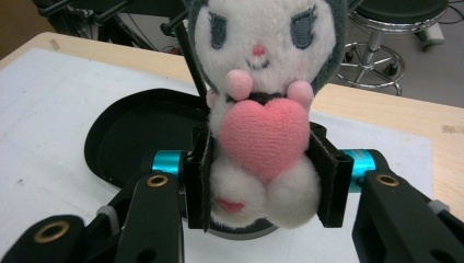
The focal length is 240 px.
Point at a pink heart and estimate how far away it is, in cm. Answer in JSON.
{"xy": [263, 139], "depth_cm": 7.4}
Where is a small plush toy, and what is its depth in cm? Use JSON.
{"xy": [268, 43], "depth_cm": 7.2}
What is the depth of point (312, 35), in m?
0.073
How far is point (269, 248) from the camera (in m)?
0.233
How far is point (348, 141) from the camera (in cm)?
30.0
